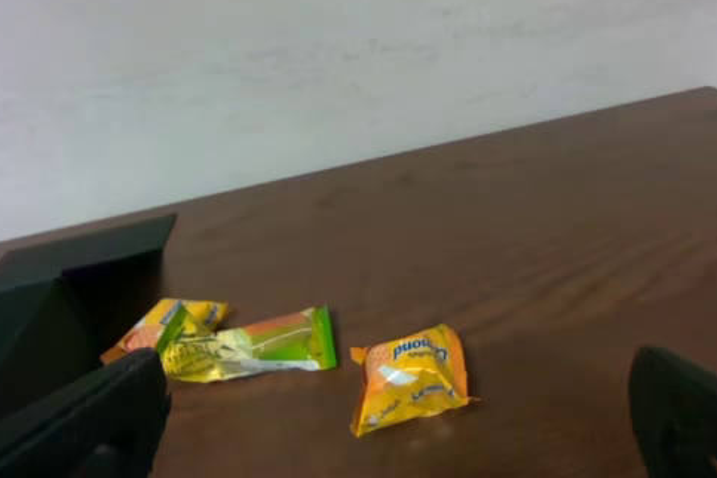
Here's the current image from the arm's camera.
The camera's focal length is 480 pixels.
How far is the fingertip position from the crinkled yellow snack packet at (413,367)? 17.9 cm
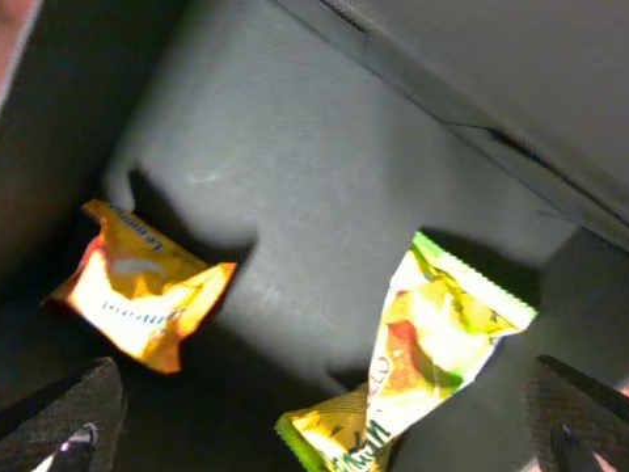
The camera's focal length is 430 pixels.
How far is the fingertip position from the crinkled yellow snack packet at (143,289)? 11.1 cm
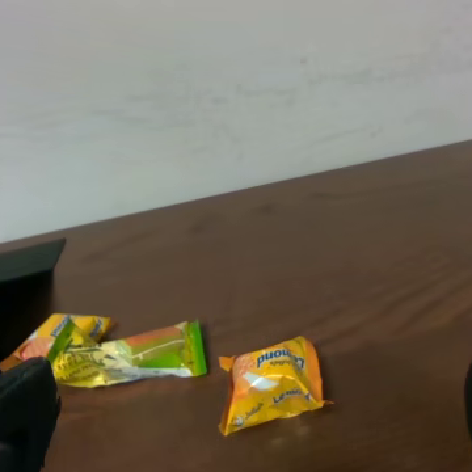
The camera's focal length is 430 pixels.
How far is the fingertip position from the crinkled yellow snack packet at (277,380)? 17.9 cm
